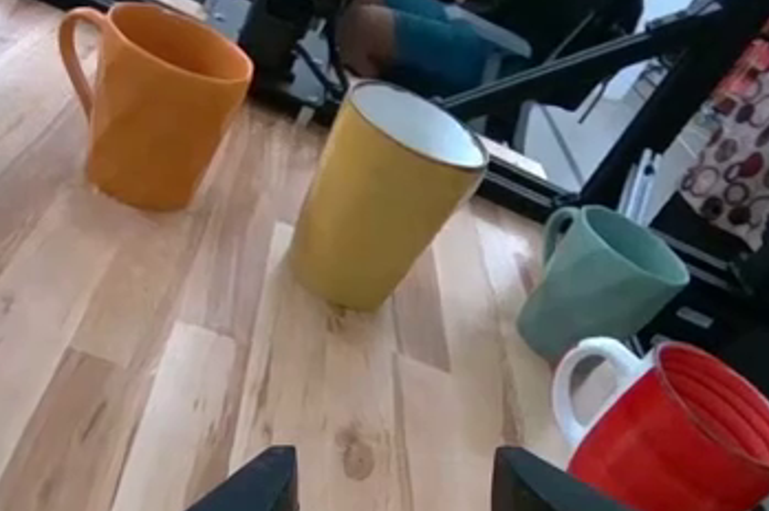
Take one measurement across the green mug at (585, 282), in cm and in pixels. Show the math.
True span ~ 12.1 cm
Opposite edges: (527, 341), (640, 228)
Apparent span = sqrt((640 - 527)**2 + (341 - 228)**2) = 160 px
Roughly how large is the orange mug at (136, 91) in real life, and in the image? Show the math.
True span ~ 11.7 cm
Opposite edges: (92, 181), (175, 14)
Apparent span = sqrt((175 - 92)**2 + (181 - 14)**2) = 186 px
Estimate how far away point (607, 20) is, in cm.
171.2
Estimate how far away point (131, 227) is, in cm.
43.3
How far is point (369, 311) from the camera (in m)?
0.479
